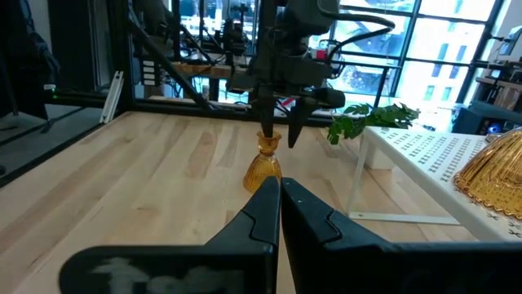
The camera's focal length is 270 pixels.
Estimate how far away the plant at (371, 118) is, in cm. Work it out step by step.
Physical size ≈ 16.6 cm
Endpoints: (329, 128), (412, 109)
Size in pixels = √((412 − 329)² + (128 − 109)²) = 85 px
Depth = focal length × physical size / size in pixels = 270 × 16.6 / 85 = 52.7 cm
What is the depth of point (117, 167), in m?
0.46
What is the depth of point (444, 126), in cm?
337.7
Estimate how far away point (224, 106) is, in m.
0.79
